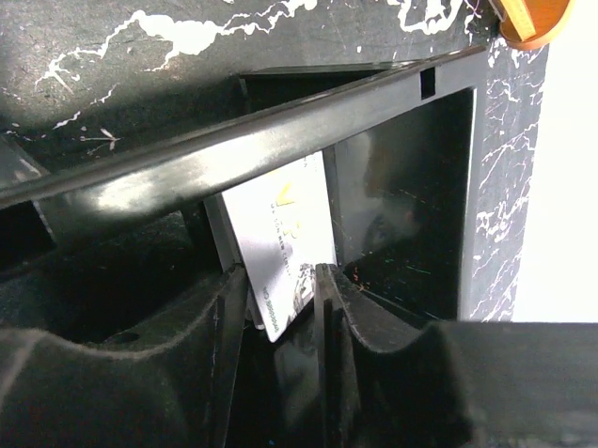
the black tray at (308,120) depth (from camera) (cm) ... 7.1
the spot at (199,217) camera distance (cm) ... 14.6
depth at the white card at (281,224) (cm) ... 15.7
the spot at (252,194) distance to camera (cm) ... 14.2
camera range to the spot at (63,42) (cm) ... 10.6
d(the black tray at (308,120), the white card at (281,224)) (cm) ... 8.9
